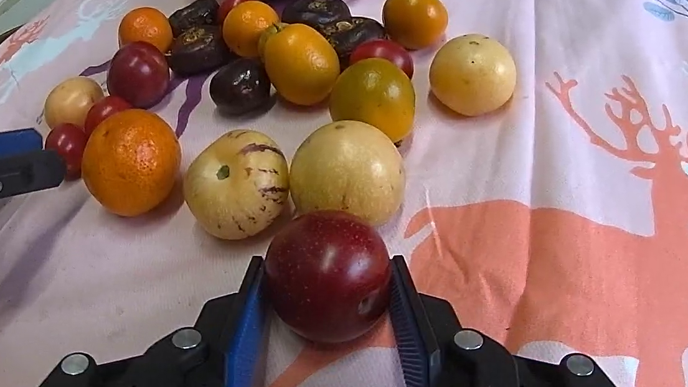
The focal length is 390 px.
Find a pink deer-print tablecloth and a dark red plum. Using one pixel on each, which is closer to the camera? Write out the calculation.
Pink deer-print tablecloth: at (607, 7), depth ≈ 22.3 cm
Dark red plum: at (327, 275), depth ≈ 9.7 cm
Compare the depths: 9.7 < 22.3
Answer: dark red plum
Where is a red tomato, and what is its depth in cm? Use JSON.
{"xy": [65, 145], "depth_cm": 17.5}
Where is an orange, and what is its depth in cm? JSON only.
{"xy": [131, 160], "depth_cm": 14.0}
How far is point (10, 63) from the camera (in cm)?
31.2
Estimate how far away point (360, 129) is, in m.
0.131
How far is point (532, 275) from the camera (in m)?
0.117
